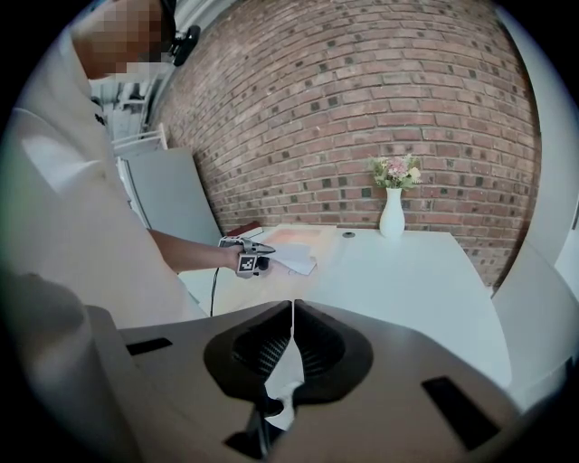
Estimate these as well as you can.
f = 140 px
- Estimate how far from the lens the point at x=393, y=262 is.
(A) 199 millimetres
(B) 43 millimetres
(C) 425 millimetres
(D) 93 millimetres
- C
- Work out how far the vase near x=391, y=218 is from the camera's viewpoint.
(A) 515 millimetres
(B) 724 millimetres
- A
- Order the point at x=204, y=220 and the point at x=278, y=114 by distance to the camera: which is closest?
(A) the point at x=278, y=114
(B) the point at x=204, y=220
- A
